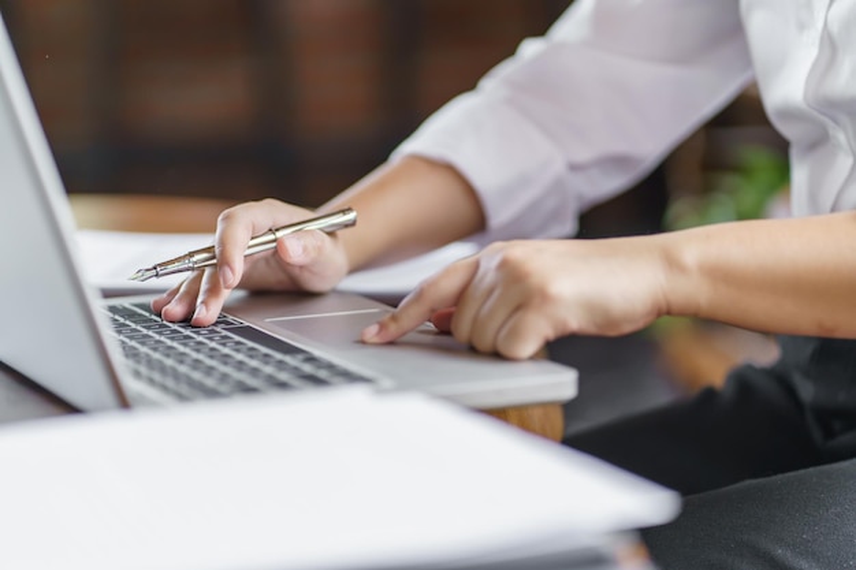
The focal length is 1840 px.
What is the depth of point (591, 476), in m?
0.667
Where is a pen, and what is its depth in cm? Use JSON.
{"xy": [252, 246], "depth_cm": 102.2}
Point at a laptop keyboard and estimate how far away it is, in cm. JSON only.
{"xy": [218, 358], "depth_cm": 86.2}
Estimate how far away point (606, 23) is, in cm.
132.5
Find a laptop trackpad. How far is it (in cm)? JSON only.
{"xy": [354, 327], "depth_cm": 96.1}
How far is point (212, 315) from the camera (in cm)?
98.3
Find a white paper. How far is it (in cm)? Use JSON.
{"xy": [164, 246], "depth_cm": 126.6}
